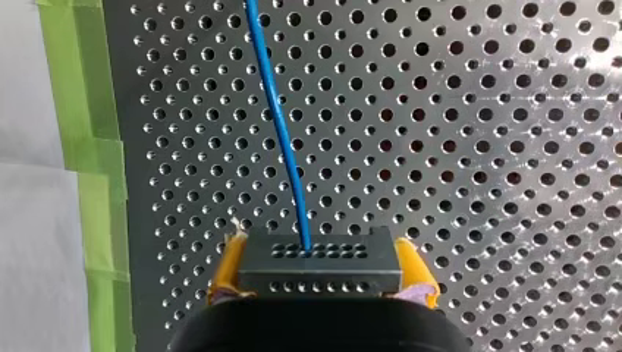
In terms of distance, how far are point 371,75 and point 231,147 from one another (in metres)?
0.109

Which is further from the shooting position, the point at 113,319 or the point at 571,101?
the point at 113,319

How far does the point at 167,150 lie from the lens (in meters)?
0.322

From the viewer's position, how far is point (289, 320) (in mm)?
81

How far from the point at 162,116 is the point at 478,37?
219 mm

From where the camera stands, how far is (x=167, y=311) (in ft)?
1.178

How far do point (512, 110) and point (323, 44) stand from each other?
0.125m

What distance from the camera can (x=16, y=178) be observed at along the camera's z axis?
35.5 centimetres

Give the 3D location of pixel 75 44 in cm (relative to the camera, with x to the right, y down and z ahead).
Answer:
(-16.8, -10.2, 31.5)

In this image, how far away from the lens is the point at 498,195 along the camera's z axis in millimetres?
290

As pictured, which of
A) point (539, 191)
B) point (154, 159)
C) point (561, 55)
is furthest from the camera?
point (154, 159)

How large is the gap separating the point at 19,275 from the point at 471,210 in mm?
378

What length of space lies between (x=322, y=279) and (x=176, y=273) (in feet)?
0.878

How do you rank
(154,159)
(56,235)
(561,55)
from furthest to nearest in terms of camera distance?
(56,235), (154,159), (561,55)

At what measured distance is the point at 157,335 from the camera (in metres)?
0.367

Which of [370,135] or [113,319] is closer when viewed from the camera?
[370,135]

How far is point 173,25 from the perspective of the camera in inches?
11.75

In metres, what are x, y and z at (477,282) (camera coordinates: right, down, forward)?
(0.113, 0.065, 0.305)

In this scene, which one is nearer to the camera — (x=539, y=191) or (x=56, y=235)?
(x=539, y=191)

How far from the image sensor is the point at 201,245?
34.2 centimetres

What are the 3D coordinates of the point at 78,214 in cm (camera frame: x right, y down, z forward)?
(-18.6, 2.1, 35.2)

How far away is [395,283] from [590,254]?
0.792 ft

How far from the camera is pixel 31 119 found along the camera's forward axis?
33.7 cm
